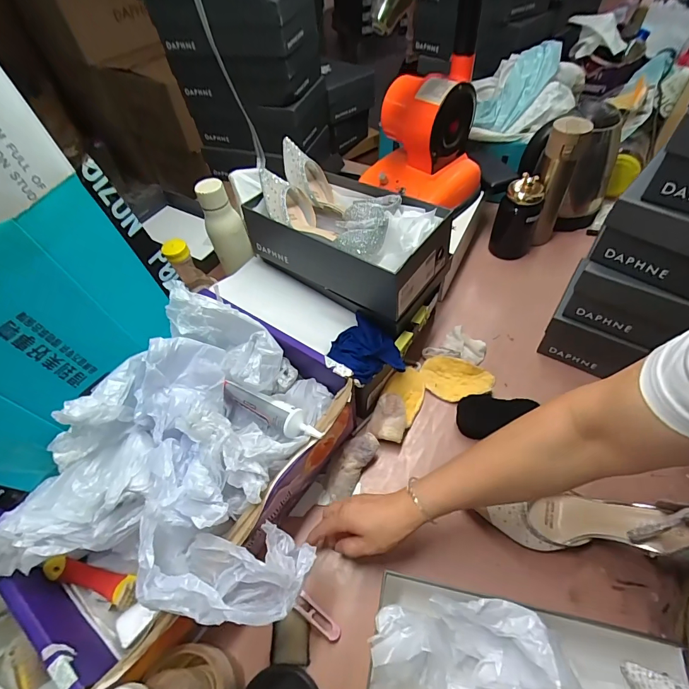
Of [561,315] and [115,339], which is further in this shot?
[561,315]

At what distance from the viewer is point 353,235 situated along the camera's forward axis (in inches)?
21.33

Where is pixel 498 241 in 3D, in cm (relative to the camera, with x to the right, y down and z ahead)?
(31.9, -21.3, 81.0)

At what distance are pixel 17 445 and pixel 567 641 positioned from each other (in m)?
0.683

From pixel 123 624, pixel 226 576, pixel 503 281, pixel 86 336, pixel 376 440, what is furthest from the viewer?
pixel 503 281

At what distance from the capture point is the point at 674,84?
0.888 metres

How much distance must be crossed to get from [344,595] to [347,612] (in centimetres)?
1.9

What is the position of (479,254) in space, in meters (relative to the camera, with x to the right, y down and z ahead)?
(0.297, -0.197, 0.860)

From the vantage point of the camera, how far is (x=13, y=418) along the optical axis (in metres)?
0.465

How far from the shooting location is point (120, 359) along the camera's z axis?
0.526m

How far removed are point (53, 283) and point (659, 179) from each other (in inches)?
26.69

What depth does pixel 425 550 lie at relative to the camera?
20.30 inches

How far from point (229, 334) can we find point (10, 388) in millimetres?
253

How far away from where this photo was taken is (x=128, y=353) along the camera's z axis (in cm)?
52.9

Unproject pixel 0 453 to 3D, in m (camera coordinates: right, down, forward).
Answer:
(-0.410, 0.131, 0.467)

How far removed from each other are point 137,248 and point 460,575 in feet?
1.928

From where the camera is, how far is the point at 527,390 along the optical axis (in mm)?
640

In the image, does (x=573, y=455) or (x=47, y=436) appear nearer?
(x=573, y=455)

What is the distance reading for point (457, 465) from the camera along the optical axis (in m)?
0.425

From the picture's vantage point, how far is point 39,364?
1.499ft

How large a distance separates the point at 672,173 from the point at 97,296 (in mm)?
670

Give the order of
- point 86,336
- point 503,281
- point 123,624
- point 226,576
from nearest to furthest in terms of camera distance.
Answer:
point 226,576 → point 123,624 → point 86,336 → point 503,281

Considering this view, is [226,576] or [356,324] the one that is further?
[356,324]
